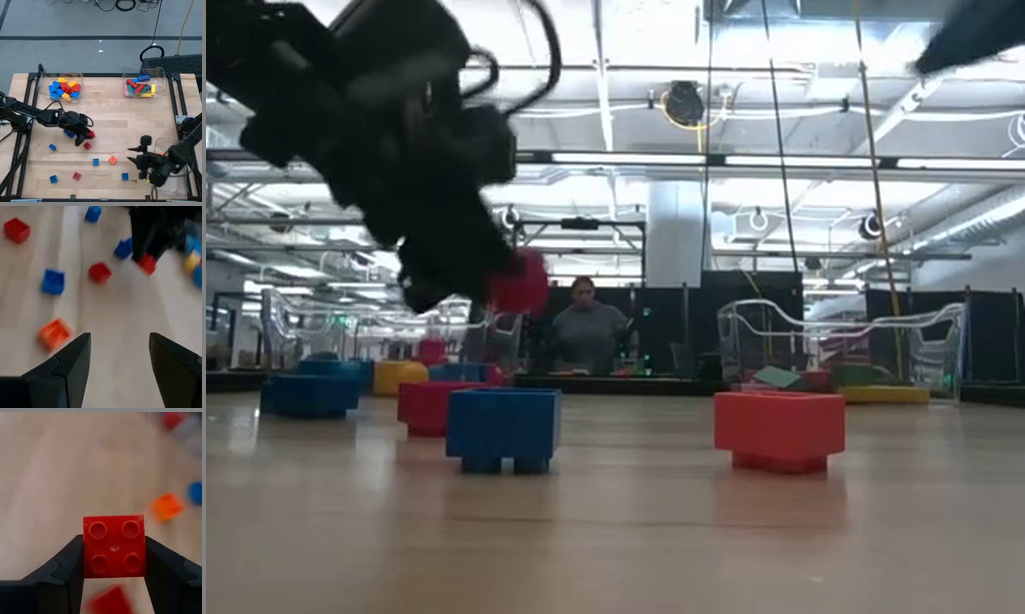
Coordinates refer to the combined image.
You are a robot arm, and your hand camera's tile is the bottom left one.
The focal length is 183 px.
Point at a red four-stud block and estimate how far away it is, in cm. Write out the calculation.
Location: (114, 546)
Edges: (113, 515), (115, 577)
Apparent size = sqrt((115 - 113)^2 + (577 - 515)^2) = 62 px
Physical size ≈ 3.1 cm
Distance from the camera = focal length * physical size / apparent size = 183 * 3.1 / 62 = 9.2 cm
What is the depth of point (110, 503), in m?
0.23
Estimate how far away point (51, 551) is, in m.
0.17
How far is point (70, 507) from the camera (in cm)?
19.7
